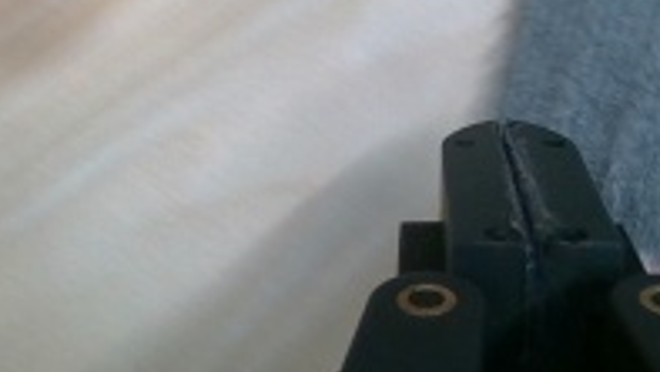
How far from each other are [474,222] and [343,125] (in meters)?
0.051

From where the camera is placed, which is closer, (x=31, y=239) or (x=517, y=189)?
(x=517, y=189)

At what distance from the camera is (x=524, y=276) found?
0.253 feet

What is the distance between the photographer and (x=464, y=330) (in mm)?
68

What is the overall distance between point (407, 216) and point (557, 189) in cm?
4.0

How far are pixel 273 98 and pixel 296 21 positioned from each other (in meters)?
0.015

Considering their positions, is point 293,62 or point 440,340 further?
point 293,62

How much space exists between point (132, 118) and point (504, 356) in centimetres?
8.4

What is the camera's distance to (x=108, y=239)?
0.431ft

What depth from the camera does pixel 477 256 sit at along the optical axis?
0.255 feet

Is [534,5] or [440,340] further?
[534,5]

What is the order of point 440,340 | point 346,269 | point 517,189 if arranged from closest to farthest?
1. point 440,340
2. point 517,189
3. point 346,269

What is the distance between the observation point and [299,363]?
12.2 centimetres

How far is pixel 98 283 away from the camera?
0.130 m

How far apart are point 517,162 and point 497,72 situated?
0.037 m

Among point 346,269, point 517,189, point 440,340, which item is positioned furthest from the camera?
point 346,269

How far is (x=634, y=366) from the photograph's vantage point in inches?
2.49

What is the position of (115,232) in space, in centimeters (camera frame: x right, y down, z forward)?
(-3.6, 0.8, 13.1)

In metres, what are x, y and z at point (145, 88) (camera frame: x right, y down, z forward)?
(-0.032, -0.018, 0.136)

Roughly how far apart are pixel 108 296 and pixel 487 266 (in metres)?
0.075

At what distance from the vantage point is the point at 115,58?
138 millimetres

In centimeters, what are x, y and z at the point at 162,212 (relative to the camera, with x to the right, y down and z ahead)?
(-2.8, 0.4, 13.1)

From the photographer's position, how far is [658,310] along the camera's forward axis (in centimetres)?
6.8
